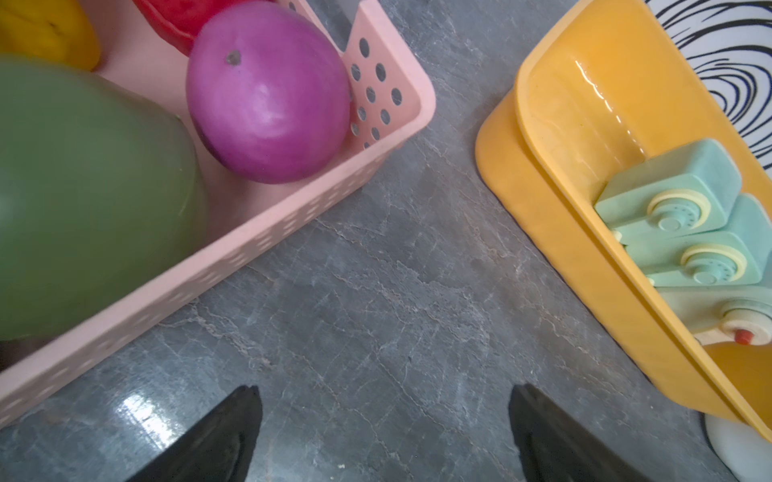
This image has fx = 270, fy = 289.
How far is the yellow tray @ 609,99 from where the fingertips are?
406mm
